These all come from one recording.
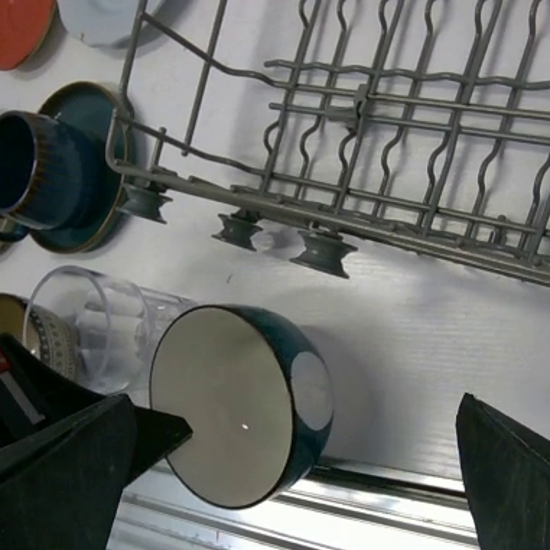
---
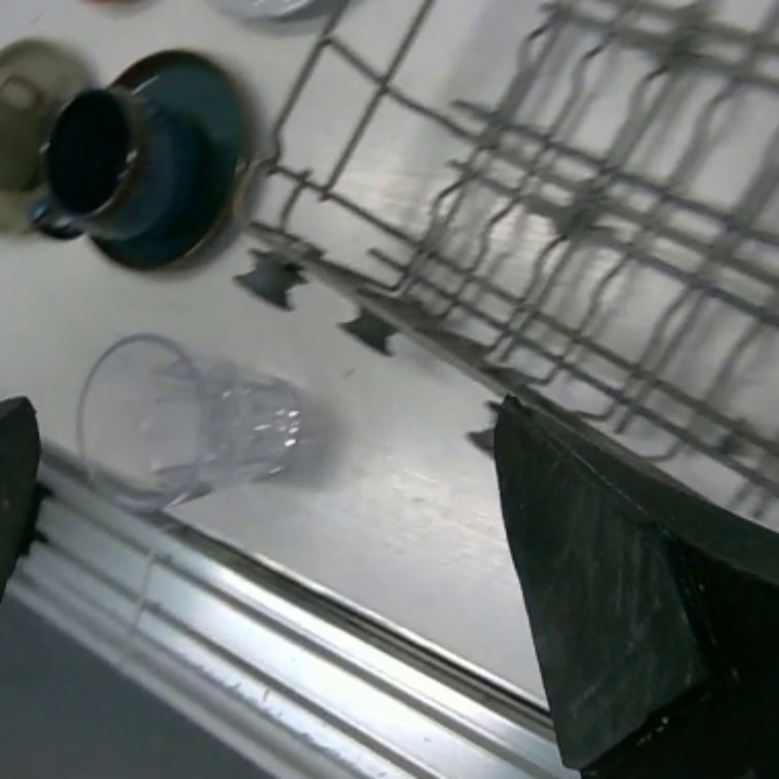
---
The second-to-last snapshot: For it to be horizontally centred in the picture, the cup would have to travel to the right.
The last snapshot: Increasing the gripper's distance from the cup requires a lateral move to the right.
